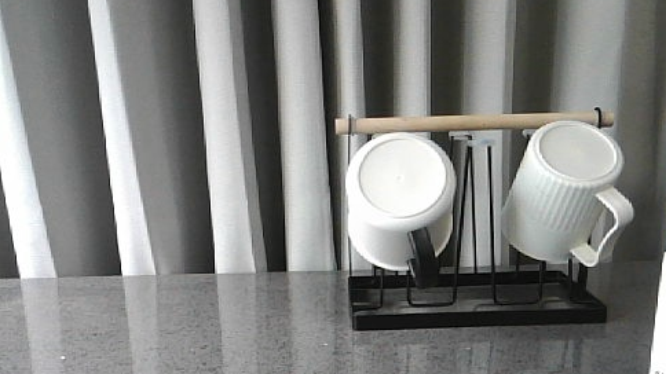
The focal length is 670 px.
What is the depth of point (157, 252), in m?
0.780
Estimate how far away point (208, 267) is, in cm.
83.0
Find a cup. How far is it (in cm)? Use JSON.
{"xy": [562, 190], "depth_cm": 53.9}
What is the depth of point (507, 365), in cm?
51.4
